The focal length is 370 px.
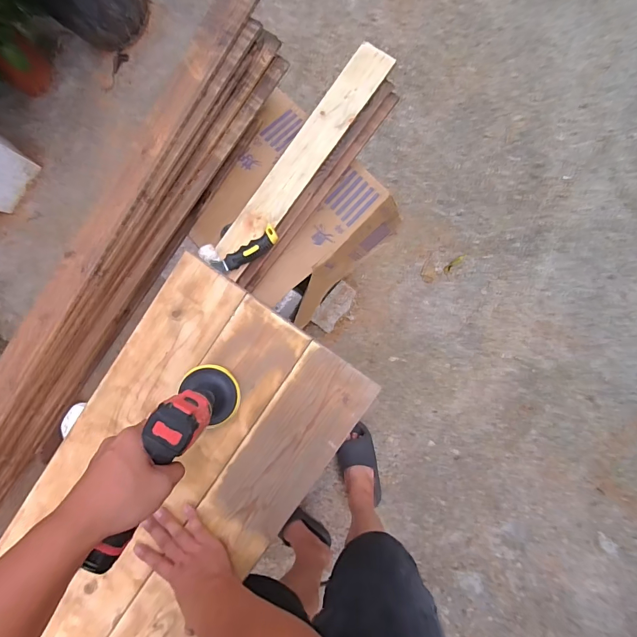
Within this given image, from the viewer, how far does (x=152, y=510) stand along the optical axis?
0.359 m

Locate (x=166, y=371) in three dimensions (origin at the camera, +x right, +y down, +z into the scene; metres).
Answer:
(-0.241, 0.084, 0.585)

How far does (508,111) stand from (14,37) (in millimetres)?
1826

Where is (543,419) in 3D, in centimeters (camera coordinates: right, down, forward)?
(72.0, 32.2, 118.9)

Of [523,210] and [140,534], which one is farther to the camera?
[523,210]

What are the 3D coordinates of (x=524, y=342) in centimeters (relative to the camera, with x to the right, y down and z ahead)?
(66.9, 8.0, 121.5)

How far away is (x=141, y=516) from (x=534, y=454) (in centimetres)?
115.4

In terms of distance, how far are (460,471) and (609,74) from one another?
1382 mm

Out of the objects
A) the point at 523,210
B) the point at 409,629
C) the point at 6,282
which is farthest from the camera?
the point at 6,282

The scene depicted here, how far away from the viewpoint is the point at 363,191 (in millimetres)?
794

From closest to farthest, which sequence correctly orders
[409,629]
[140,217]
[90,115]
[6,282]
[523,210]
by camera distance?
[409,629]
[140,217]
[523,210]
[90,115]
[6,282]

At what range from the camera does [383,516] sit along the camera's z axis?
1174mm

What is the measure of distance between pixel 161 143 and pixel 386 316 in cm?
78.3

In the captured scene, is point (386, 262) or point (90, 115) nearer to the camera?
point (386, 262)

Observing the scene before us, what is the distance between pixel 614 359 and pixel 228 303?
1.183 metres

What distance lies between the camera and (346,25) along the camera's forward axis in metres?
1.395

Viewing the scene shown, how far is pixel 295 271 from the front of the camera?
2.686 ft

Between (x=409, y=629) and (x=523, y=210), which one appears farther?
(x=523, y=210)

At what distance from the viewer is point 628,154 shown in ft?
4.132

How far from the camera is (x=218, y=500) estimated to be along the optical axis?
22.29 inches

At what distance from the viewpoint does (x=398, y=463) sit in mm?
1225

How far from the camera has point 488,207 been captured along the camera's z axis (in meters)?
1.270

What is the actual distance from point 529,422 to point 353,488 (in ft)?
2.010
